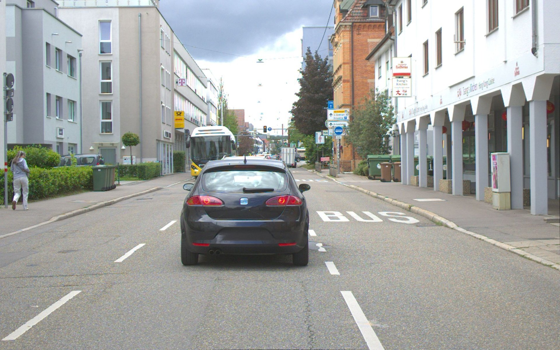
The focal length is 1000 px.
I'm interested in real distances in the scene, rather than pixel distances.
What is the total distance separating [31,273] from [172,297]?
3476mm

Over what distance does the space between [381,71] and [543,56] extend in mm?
56273

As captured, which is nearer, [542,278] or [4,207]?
[542,278]

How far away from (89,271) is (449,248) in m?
6.15

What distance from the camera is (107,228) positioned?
20.9m

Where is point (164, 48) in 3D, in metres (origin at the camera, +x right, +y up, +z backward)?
(-7.91, 8.50, -69.63)

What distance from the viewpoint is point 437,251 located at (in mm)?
15864

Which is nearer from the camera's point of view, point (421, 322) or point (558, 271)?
point (421, 322)

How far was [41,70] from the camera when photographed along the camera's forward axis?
5391 cm

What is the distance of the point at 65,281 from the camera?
12367mm

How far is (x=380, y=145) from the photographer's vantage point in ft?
197

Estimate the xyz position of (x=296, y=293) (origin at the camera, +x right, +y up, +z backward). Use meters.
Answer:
(0.20, -1.33, -10.95)

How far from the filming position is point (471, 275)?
12792mm

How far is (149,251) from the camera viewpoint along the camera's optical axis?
15.7m

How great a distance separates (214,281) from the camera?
1179cm

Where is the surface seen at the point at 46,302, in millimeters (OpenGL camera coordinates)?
(-2437, -1365, -10496)

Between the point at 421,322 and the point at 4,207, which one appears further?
the point at 4,207

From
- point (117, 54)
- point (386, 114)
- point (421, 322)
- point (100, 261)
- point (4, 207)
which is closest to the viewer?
point (421, 322)

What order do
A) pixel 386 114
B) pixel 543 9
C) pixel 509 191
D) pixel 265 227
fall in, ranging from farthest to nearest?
pixel 386 114
pixel 509 191
pixel 543 9
pixel 265 227

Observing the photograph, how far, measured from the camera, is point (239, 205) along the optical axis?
12695 millimetres

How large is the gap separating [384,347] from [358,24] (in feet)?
234

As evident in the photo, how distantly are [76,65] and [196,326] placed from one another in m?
53.4

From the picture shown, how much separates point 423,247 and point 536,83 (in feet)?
26.6
